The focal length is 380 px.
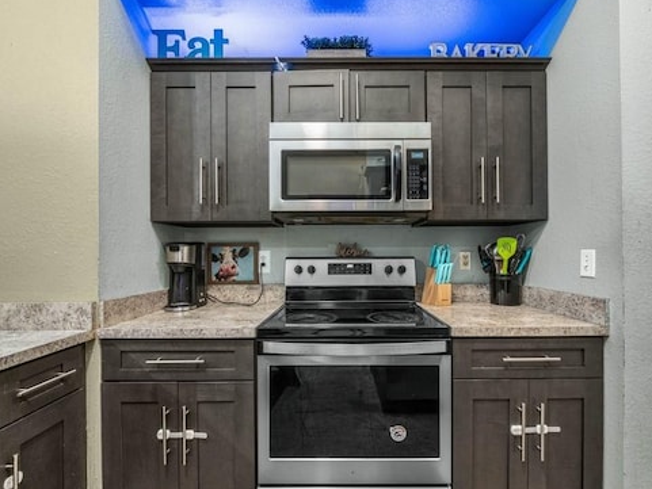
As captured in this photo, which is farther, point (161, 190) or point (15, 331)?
point (161, 190)

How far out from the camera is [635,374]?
1.36m

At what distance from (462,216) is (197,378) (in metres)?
1.44

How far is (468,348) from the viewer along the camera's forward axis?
1487mm

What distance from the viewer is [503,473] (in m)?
1.46

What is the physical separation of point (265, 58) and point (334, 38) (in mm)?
423

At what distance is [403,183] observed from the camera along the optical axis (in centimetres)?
179

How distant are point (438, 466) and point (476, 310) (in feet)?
2.46

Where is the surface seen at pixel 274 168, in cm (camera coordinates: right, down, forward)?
(-24, -37, 184)

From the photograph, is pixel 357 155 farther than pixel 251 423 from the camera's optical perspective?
Yes

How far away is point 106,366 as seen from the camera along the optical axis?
5.08ft

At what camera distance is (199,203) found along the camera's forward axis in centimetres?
195

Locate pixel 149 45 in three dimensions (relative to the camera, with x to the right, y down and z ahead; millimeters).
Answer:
(-959, -1092, 2144)

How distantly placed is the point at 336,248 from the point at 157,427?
124 centimetres

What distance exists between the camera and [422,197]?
1.80 m

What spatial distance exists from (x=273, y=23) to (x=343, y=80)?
0.55 meters

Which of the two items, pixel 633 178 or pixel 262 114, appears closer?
pixel 633 178

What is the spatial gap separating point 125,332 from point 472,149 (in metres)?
1.79

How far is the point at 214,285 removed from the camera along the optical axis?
2267 mm

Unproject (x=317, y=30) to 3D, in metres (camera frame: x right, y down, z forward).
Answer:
(-0.04, -1.20, 2.13)

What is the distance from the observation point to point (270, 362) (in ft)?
4.96
